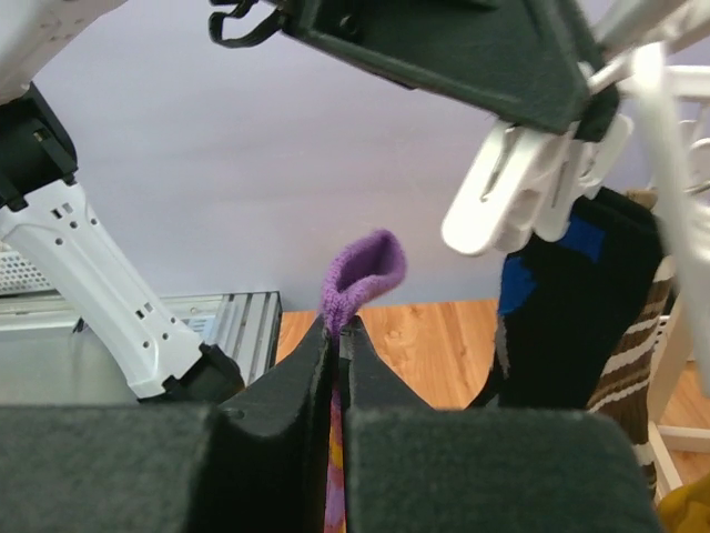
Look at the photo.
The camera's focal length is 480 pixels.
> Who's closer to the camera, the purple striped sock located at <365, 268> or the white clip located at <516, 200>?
white clip
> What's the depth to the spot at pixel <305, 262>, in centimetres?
76.2
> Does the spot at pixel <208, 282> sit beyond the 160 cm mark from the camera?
No.
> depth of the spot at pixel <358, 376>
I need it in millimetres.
93
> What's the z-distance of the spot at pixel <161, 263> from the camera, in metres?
0.766
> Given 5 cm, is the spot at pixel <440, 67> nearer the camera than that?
No.
